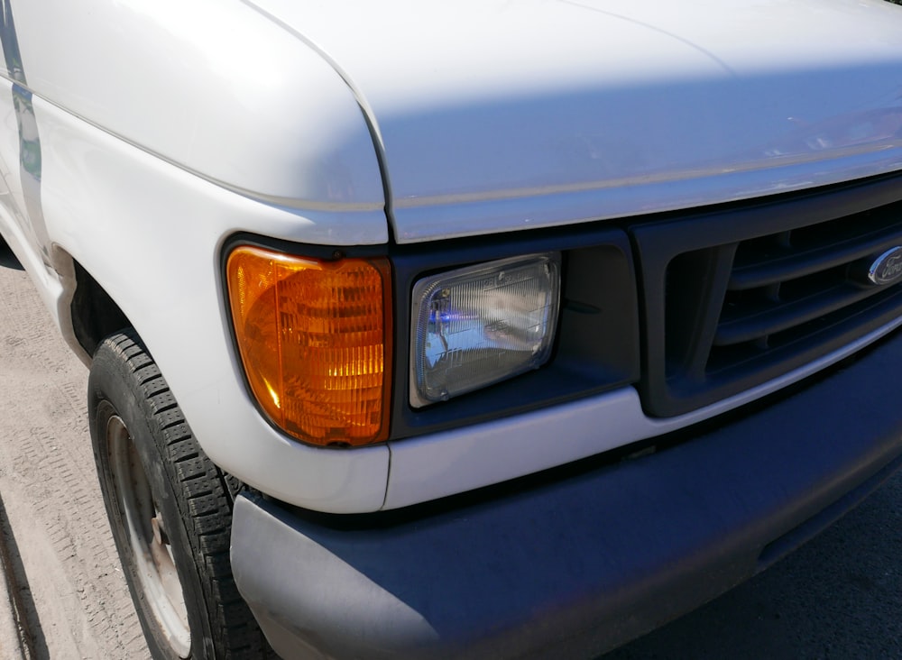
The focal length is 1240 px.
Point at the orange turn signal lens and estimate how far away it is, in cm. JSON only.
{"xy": [315, 343], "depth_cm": 133.0}
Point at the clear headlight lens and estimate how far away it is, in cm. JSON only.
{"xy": [483, 325], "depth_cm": 140.4}
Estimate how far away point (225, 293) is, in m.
1.350
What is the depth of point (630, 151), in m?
1.398
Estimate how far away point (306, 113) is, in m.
1.261
